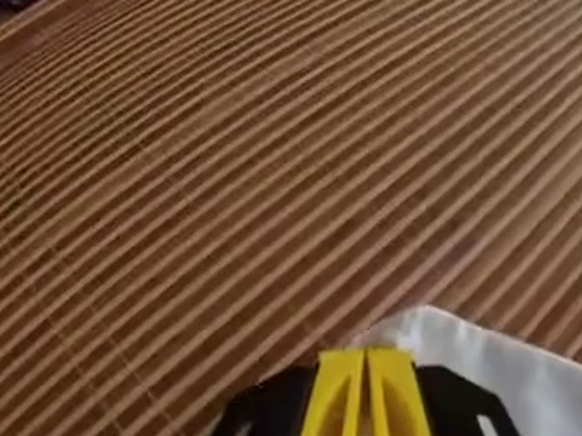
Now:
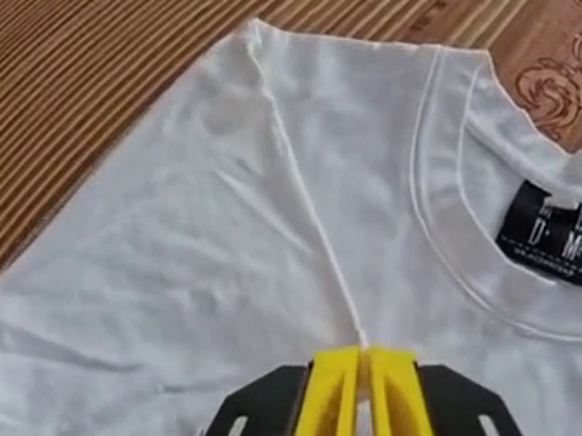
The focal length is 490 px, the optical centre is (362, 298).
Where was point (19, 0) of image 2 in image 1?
[59, 86]
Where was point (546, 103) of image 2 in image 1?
out of view
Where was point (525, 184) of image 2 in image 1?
out of view
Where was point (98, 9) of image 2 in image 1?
[173, 151]
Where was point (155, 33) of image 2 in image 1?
[268, 246]
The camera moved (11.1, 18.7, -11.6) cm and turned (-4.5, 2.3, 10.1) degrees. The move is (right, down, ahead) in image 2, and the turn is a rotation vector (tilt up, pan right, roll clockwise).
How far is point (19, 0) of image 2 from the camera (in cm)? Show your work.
Match in image 1: (59, 86)
Lens distortion: too large to triangulate
Estimated depth ≈ 39.8 cm
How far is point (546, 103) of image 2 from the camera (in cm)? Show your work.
Match in image 1: out of view, so can't triangulate
Estimated depth ≈ 31.8 cm
